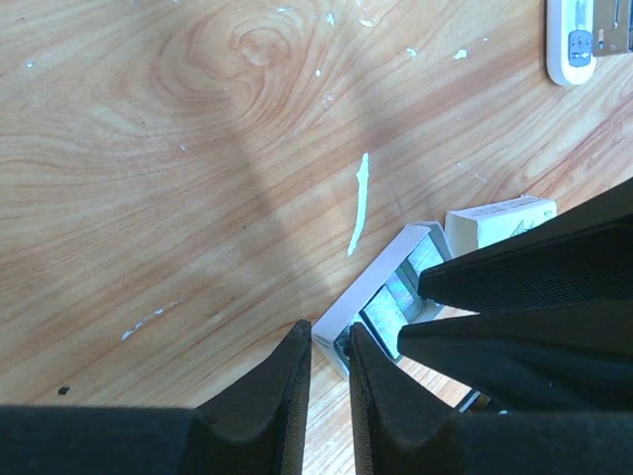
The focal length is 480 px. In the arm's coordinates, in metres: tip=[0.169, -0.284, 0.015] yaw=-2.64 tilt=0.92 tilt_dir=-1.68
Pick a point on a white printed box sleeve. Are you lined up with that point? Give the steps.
White printed box sleeve: at (501, 215)
Going straight down, the gripper lands at: (323, 329)
Offset right in the picture ≈ 0.077 m
Offset up in the picture ≈ 0.036 m
Picture right, in the arm's axes = (cos(yaw), sin(yaw)) = (cos(-2.64), sin(-2.64)) = (-0.877, -0.481)
Picture up, in the arm's axes = (-sin(yaw), cos(yaw)) = (0.481, -0.877)
Move = offset right × picture right + offset up × picture up = 0.077 × (-0.877, -0.481) + 0.036 × (0.481, -0.877) = (-0.050, -0.069) m
New position = tip + move = (0.169, -0.284) + (-0.050, -0.069) = (0.119, -0.353) m
Distance to move = √((-0.050)² + (-0.069)²) = 0.085 m
Lined up (within 0.02 m)? 0.085 ≥ 0.02, so no
